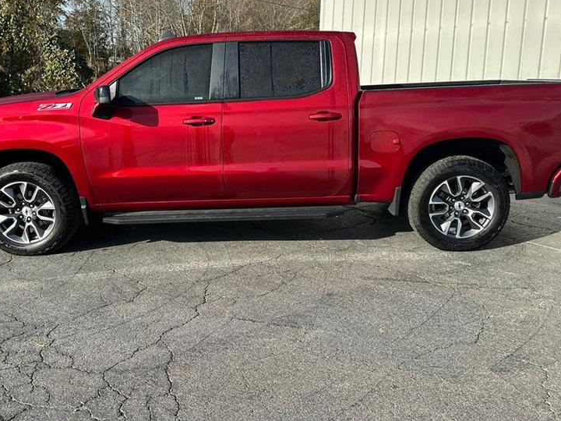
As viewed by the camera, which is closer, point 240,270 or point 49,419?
point 49,419

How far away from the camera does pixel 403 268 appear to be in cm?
485

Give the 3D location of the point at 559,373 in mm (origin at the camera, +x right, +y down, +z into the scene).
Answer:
(1515, 882, 3197)

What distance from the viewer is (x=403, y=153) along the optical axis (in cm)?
507

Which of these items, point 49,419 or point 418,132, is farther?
point 418,132

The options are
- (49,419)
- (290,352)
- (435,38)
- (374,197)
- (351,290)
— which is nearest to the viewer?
(49,419)

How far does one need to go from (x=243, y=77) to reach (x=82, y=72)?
16220 millimetres

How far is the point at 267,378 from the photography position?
312 cm

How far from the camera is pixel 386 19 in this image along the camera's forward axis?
11347mm

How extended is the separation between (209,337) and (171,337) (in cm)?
23

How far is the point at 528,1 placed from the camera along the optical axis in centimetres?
915

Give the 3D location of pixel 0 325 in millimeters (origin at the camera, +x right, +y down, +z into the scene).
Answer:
(-1827, 748, 3725)

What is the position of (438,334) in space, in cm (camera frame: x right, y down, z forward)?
(98, 77, 364)

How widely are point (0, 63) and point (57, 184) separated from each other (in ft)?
54.4

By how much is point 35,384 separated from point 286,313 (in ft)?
5.36

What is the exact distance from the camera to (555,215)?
679 cm

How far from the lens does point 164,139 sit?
4.90 meters

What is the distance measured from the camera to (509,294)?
14.2ft

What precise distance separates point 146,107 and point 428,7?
7.42 metres

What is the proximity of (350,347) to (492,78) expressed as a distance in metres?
7.76

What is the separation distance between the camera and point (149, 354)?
336 centimetres

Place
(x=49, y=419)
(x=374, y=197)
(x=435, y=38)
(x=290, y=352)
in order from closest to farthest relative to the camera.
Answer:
(x=49, y=419)
(x=290, y=352)
(x=374, y=197)
(x=435, y=38)

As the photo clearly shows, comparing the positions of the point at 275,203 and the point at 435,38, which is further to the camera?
the point at 435,38
